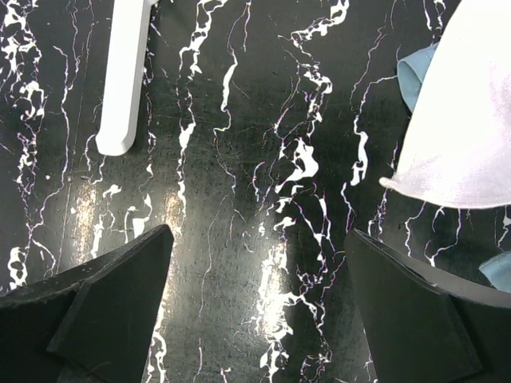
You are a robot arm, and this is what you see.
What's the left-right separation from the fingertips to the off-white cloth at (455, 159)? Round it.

right: 15 centimeters

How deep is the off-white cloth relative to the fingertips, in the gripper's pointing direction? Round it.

roughly 9 centimeters

